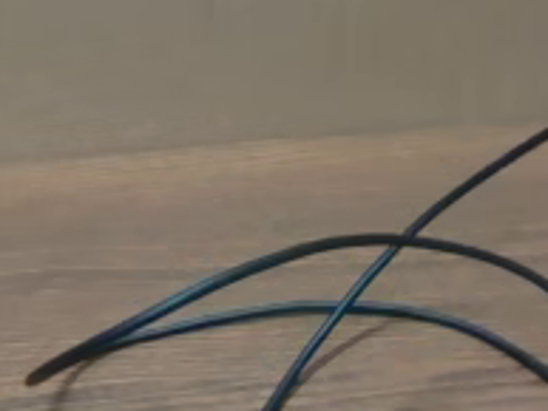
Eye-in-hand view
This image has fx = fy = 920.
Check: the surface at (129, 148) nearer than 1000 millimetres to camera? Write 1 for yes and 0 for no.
1

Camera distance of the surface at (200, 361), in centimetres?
Roughly 42.4 centimetres.

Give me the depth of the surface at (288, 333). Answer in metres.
Roughly 0.442 metres.

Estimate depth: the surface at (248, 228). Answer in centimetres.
Roughly 53.0 centimetres.

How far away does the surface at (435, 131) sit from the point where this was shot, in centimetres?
Roughly 63.6 centimetres.

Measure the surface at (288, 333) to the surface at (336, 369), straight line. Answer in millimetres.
Roughly 36 millimetres.

